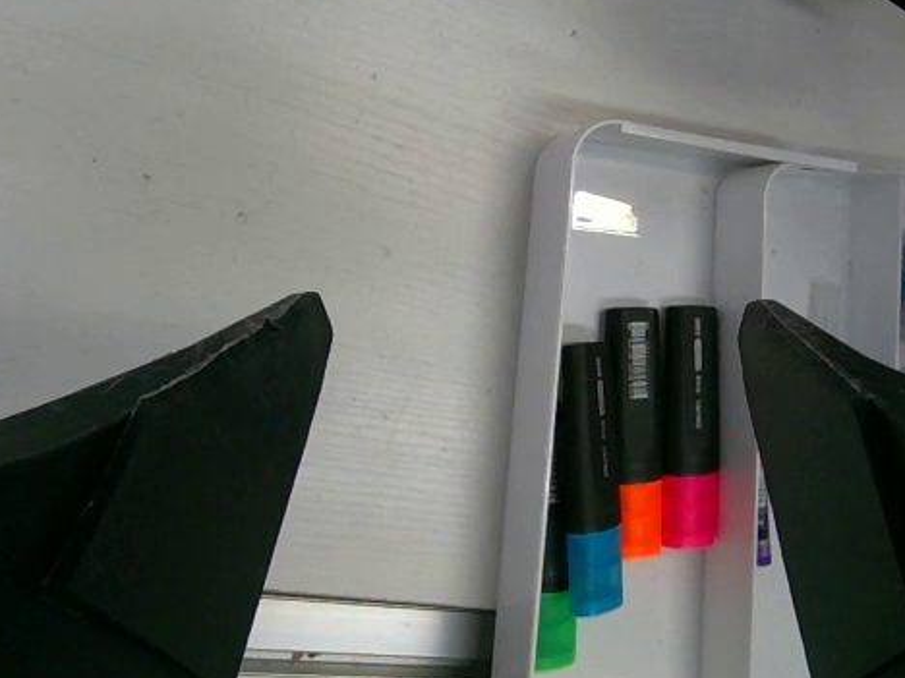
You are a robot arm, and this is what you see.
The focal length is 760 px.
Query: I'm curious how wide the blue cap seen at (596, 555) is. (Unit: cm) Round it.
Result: 2
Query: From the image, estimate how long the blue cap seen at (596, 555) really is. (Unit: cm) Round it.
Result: 3
